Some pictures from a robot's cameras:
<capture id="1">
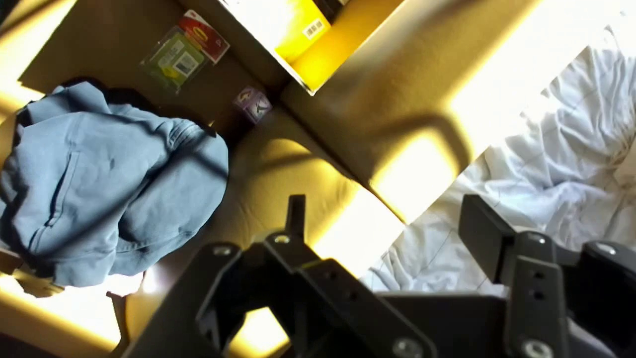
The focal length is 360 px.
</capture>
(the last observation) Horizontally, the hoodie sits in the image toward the left.
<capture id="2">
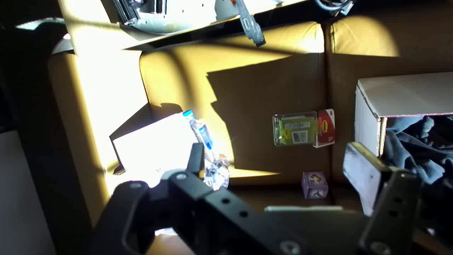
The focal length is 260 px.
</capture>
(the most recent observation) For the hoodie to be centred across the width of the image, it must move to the left.
